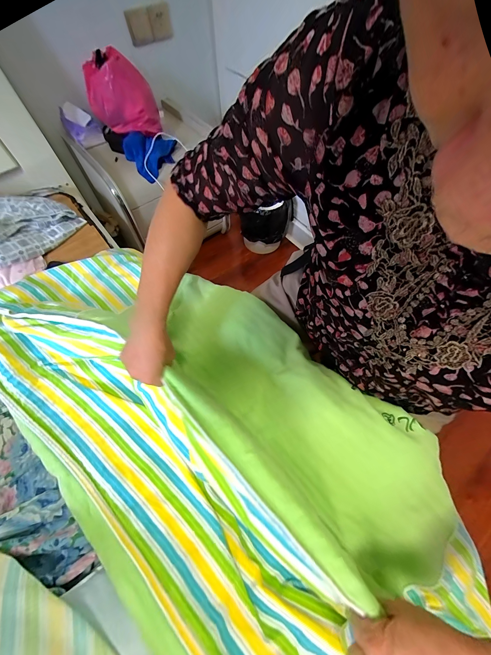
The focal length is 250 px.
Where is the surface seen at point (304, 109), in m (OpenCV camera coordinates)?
(0.045, -0.167, 0.193)

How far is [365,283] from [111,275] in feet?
2.080

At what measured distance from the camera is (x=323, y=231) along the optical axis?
0.248m

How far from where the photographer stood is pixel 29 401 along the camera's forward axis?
0.515 meters

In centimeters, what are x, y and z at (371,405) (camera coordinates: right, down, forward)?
(20.9, 13.0, 41.9)

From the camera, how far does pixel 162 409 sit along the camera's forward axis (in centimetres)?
47.4

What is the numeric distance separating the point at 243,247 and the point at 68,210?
75.6 centimetres

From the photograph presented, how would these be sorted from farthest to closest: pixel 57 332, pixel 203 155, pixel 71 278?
pixel 71 278 > pixel 57 332 > pixel 203 155

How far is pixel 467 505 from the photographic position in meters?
0.830

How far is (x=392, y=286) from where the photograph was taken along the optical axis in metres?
0.252

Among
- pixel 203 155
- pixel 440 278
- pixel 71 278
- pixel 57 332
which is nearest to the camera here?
pixel 440 278

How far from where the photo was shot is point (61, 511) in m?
0.439

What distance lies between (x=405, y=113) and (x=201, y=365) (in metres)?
0.455

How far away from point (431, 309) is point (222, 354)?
0.360 m

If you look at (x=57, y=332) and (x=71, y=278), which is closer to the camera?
(x=57, y=332)

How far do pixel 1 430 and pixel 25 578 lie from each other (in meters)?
0.300

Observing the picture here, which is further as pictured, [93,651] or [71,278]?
[71,278]

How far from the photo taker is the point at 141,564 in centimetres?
38.0

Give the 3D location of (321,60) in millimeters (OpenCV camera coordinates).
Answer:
(52, -184, 174)

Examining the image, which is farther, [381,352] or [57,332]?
[57,332]

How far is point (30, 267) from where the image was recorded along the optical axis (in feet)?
2.321

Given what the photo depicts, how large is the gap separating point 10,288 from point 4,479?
406 millimetres

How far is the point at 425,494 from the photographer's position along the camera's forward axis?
386 mm
